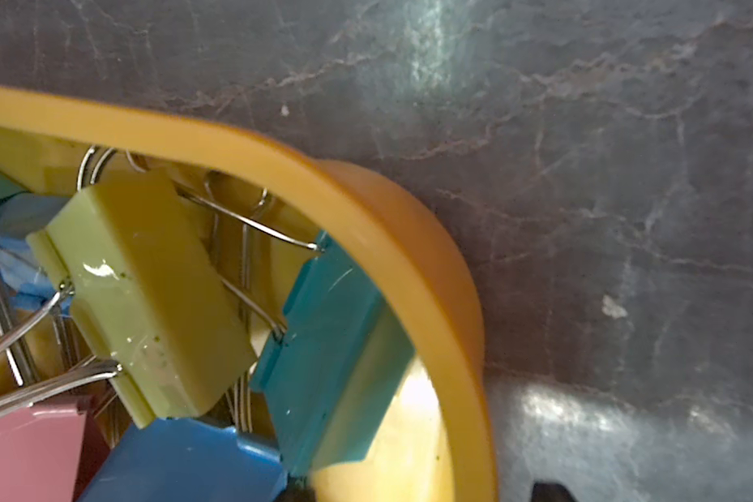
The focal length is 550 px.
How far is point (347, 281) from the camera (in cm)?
12.4
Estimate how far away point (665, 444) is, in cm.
13.1
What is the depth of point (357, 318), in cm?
11.8
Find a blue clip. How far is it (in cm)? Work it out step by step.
Pixel: (330, 375)
Opposite edges: (282, 341), (394, 396)
Apparent span = √((394 - 282)² + (396 - 341)²) = 125 px
Actual span ≈ 2.9 cm
Depth = focal length × actual span / apparent span = 550 × 2.9 / 125 = 12.8 cm
